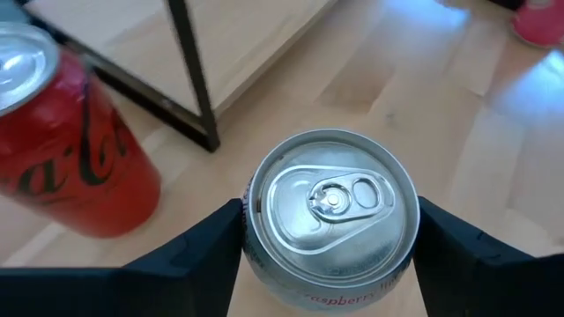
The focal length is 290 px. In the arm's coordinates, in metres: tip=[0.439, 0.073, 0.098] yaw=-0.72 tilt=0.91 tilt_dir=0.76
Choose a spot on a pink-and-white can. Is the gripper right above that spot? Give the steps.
Pink-and-white can: pixel (330, 207)
Going straight down, the gripper lands at: (310, 211)
Error right in the picture ≈ 0.002 m
Error up in the picture ≈ -0.008 m
Picture right, in the arm's axes = (cos(yaw), sin(yaw)) = (cos(-0.72), sin(-0.72)) = (0.752, -0.659)
Picture up, in the arm's axes = (-sin(yaw), cos(yaw)) = (0.659, 0.752)
Move = error right × picture right + error up × picture up = 0.002 × (0.752, -0.659) + (-0.008) × (0.659, 0.752) = (-0.004, -0.007) m
New position = tip + move = (0.439, 0.073) + (-0.004, -0.007) = (0.435, 0.066) m
Length of the move = √((-0.004)² + (-0.007)²) = 0.008 m
Lined up (within 0.02 m)? 0.008 < 0.02, so yes
